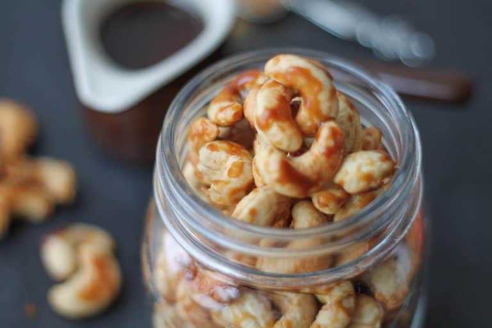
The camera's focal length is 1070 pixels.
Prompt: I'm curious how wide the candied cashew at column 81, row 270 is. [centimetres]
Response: 2.6

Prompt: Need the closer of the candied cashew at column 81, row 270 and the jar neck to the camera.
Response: jar neck

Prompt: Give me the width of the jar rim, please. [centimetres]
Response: 7.1

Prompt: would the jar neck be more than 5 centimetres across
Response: yes

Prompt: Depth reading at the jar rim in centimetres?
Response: 27.9

